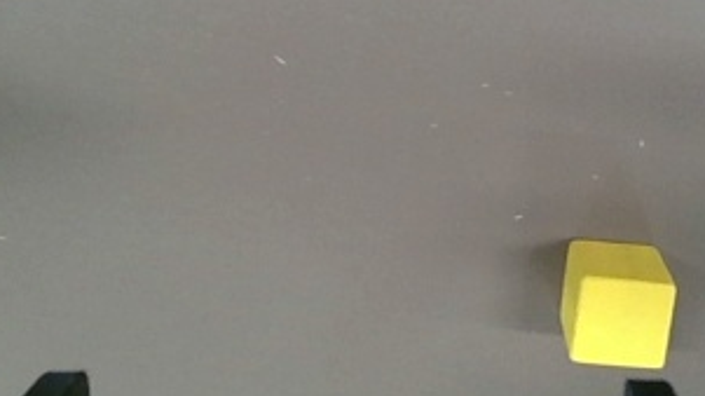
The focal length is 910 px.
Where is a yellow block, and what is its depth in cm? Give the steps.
Pixel: (619, 284)
Endpoints: (612, 363), (624, 244)
Size in pixels = sqrt((624 - 612)^2 + (363 - 244)^2) = 120 px
Physical size ≈ 6.3 cm
Distance from the camera = focal length * physical size / size in pixels = 910 * 6.3 / 120 = 47.8 cm
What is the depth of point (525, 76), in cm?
48.7
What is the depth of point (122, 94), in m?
0.496
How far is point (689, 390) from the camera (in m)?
0.528
